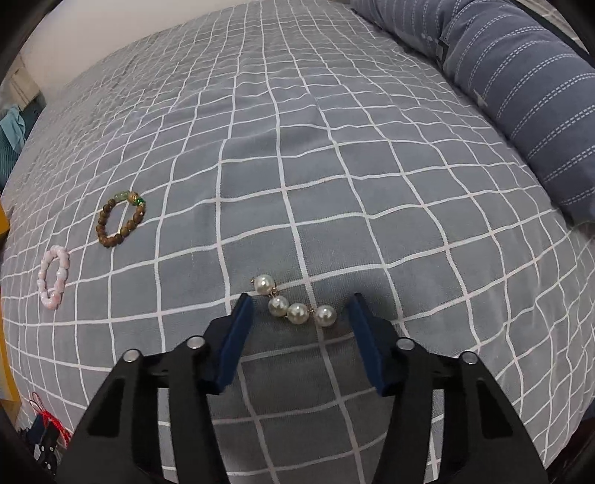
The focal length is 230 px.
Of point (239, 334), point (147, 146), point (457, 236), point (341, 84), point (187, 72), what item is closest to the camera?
point (239, 334)

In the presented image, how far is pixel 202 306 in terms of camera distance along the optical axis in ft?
0.409

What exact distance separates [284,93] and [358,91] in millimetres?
94

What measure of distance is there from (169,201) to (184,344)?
130 mm

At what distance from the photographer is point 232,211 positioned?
15.3 centimetres

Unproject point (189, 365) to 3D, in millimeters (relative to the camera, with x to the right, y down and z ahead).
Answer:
(-37, 40, 61)

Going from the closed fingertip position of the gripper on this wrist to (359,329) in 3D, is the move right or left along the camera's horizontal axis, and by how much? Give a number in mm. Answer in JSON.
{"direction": "right", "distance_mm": 24}

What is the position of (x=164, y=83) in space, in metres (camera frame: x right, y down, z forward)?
(-0.264, -0.302, 0.295)

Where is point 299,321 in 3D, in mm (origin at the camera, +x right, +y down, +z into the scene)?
(-2, 42, 119)

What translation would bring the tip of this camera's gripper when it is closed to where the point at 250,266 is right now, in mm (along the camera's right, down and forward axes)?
(-33, -22, 6)

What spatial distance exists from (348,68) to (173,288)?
0.380 metres

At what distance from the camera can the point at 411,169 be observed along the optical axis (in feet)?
0.551

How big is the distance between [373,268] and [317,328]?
4.8 centimetres

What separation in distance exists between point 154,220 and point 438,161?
246 mm

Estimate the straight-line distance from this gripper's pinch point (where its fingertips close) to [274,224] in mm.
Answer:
55

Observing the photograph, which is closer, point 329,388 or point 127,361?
point 127,361

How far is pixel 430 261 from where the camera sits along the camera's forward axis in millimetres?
130

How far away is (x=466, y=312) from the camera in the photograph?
0.115 meters

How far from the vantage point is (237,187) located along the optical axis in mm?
162

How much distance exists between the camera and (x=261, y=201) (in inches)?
6.14

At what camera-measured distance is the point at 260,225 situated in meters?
0.146

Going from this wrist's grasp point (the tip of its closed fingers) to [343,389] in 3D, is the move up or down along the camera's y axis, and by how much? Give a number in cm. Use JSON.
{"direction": "down", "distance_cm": 4.3}

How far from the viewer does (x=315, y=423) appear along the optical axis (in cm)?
9.6

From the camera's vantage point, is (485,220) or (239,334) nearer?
(239,334)

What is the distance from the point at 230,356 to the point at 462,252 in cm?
15.2

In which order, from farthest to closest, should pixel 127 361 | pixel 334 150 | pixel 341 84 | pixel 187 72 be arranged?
pixel 187 72
pixel 341 84
pixel 334 150
pixel 127 361

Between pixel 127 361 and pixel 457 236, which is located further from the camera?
pixel 457 236
